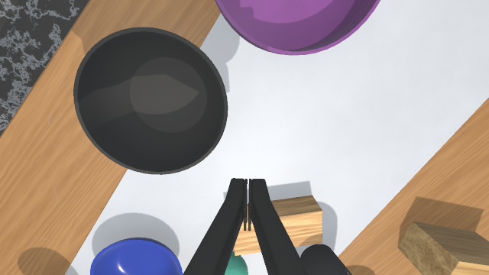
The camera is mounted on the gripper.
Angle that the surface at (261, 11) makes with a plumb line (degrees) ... 90
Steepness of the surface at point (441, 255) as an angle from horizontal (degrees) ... 90
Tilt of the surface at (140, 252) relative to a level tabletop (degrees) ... 0
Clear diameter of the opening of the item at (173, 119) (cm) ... 9.1
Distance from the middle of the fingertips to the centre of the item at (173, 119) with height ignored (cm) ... 7.3
